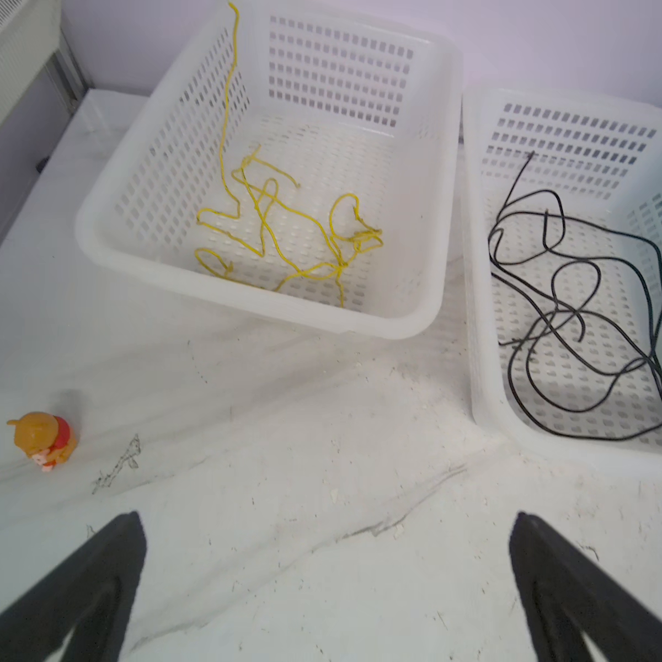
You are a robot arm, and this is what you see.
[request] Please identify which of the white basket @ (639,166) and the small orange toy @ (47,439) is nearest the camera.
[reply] The small orange toy.
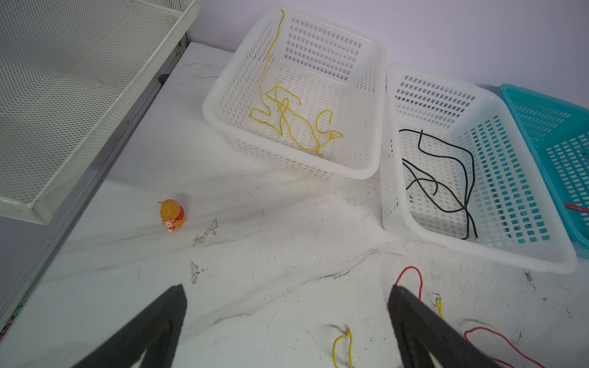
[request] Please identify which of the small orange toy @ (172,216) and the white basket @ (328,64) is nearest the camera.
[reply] The small orange toy.
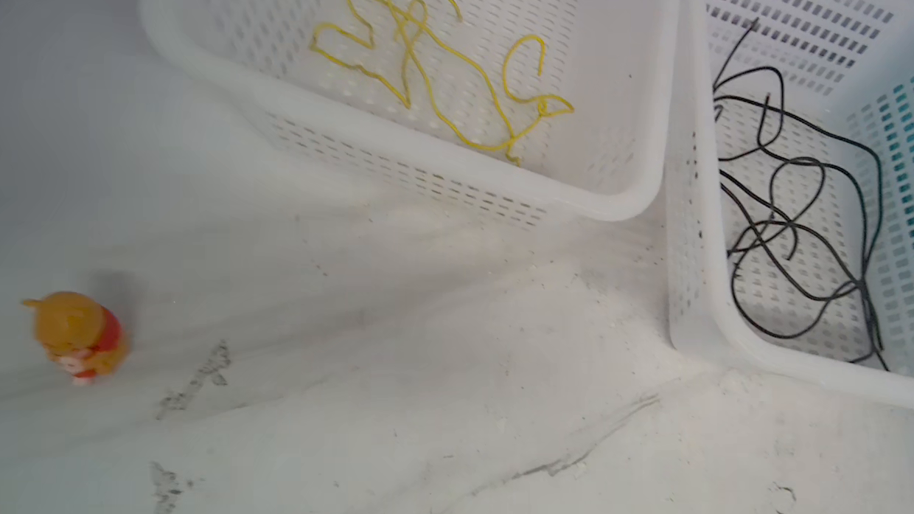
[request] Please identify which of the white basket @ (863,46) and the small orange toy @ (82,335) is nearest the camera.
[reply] The small orange toy.
